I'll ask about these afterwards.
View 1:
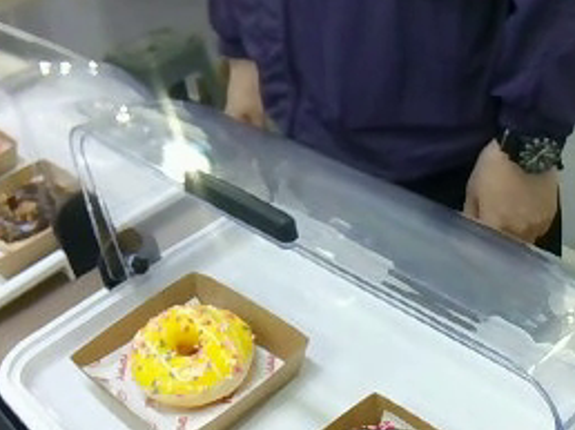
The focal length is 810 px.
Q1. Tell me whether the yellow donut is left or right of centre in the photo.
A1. left

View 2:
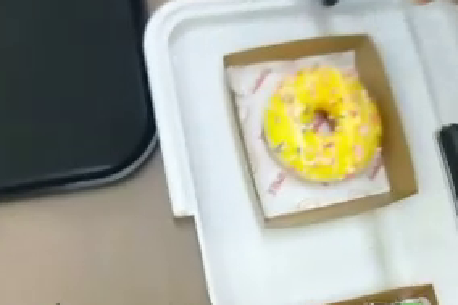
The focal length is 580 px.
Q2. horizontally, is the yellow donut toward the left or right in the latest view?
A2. right

